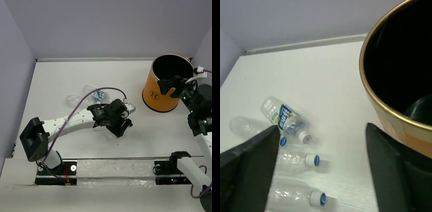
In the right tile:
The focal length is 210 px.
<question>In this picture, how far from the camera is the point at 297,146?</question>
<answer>55.4 centimeters</answer>
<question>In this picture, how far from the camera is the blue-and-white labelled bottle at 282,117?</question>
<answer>54.8 centimeters</answer>
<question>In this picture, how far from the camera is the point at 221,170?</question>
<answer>7.4 centimeters</answer>
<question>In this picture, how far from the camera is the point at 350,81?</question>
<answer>60.1 centimeters</answer>
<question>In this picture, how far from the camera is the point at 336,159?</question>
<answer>49.4 centimeters</answer>
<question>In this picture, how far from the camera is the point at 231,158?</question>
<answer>8.7 centimeters</answer>
